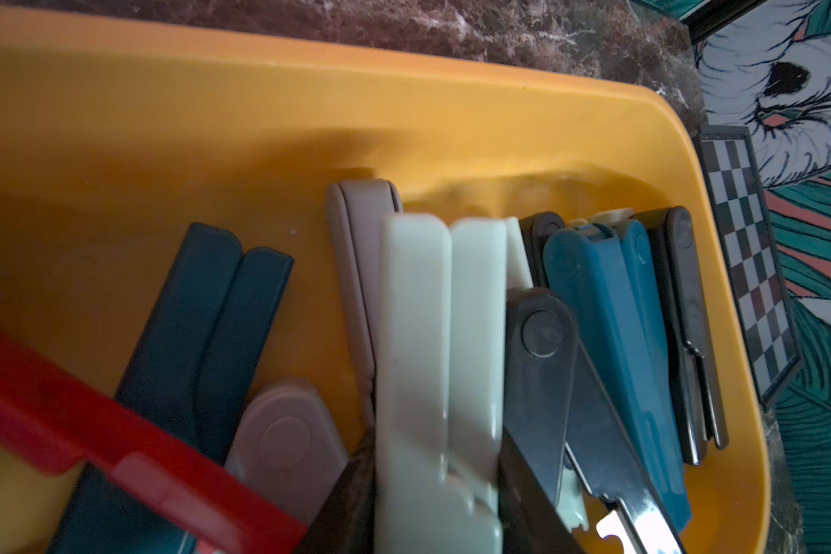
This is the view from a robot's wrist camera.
Question: Which is closest to the pincers, the chequered board near x=735, y=187 or the shallow yellow plastic storage box near x=156, y=126?
[1] the chequered board
[2] the shallow yellow plastic storage box
Answer: [2] the shallow yellow plastic storage box

